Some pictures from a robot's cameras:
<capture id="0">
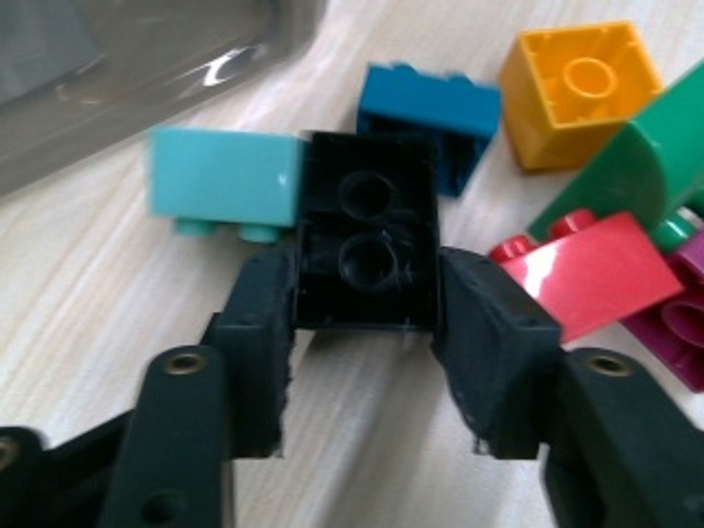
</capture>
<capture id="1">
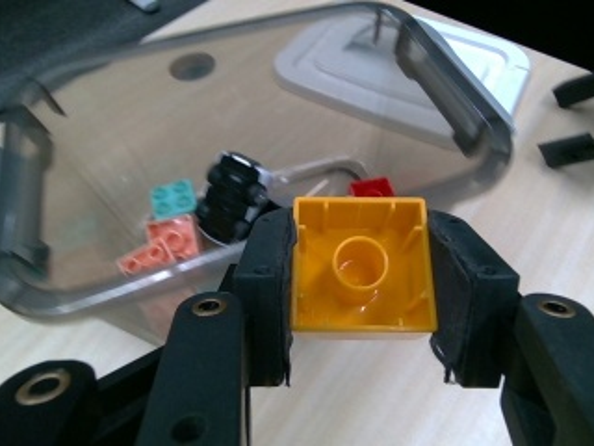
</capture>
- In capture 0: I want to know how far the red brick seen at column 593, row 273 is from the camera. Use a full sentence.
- The camera is separated from the red brick seen at column 593, row 273 by 95 mm.
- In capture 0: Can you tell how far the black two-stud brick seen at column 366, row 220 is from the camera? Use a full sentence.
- Along the camera's viewing axis, the black two-stud brick seen at column 366, row 220 is 95 mm out.
